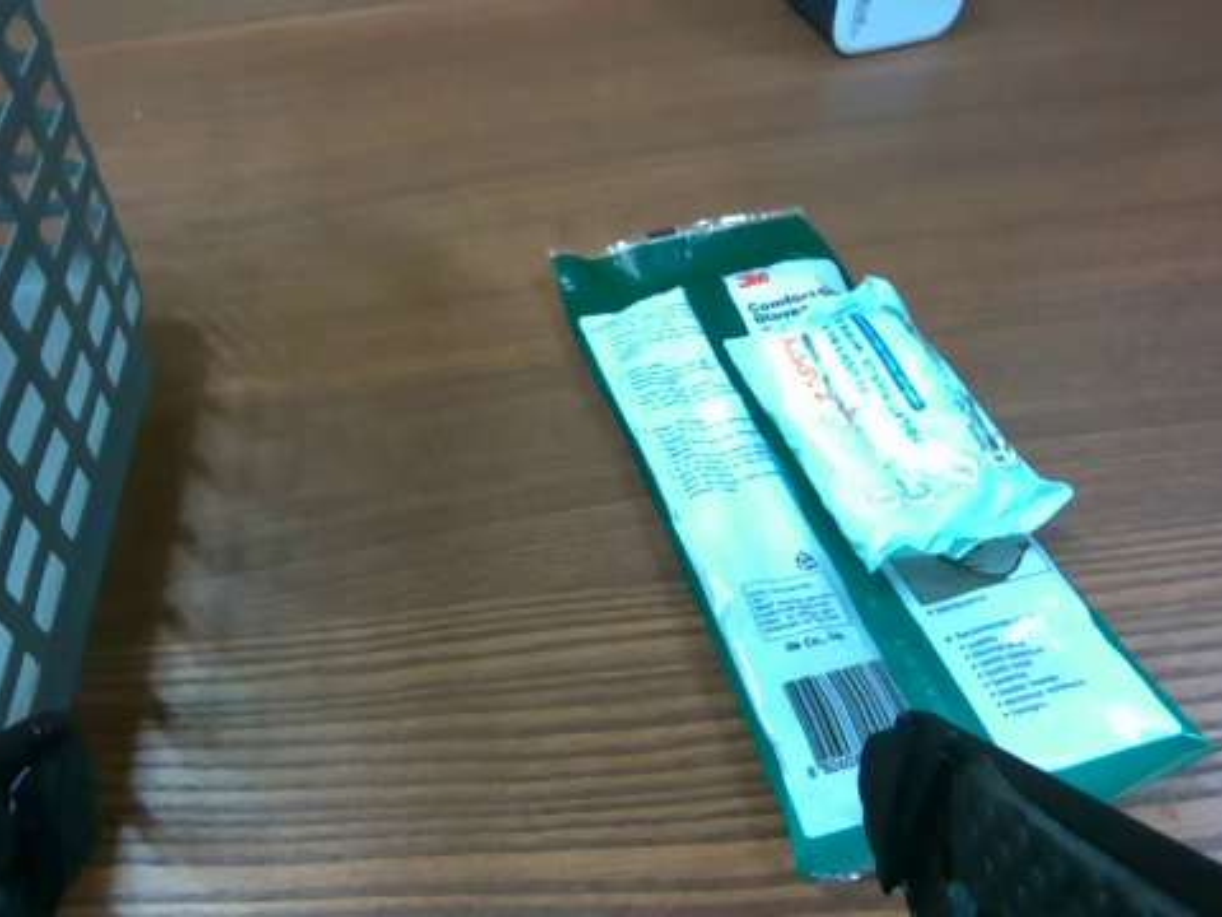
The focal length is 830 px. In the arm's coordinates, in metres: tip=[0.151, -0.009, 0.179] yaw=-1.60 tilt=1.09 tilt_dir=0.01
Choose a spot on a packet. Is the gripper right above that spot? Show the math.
Packet: at (966, 638)
Spot straight below the gripper: below the image
Offset right in the image ≈ 0.152 m
Offset up in the image ≈ 0.089 m
Image right, in the arm's axes = (cos(yaw), sin(yaw)) = (cos(-1.60), sin(-1.60)) = (-0.029, -1.000)
Image up, in the arm's axes = (-sin(yaw), cos(yaw)) = (1.000, -0.029)
Move = offset right × image right + offset up × image up = 0.152 × (-0.029, -1.000) + 0.089 × (1.000, -0.029) = (0.085, -0.155) m
Goal = tip + move = (0.151, -0.009) + (0.085, -0.155) = (0.236, -0.164) m
Distance to move = √(0.085² + (-0.155)²) = 0.177 m
Lined up (within 0.02 m)? 0.177 ≥ 0.02, so no
